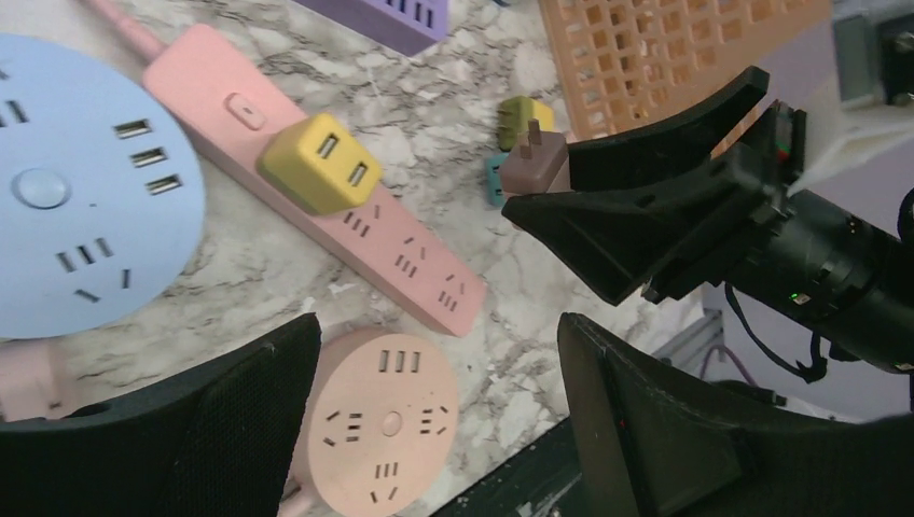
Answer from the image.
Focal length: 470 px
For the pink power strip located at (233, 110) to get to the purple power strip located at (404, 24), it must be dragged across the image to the right.
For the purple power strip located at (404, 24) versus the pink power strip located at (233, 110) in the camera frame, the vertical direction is up.
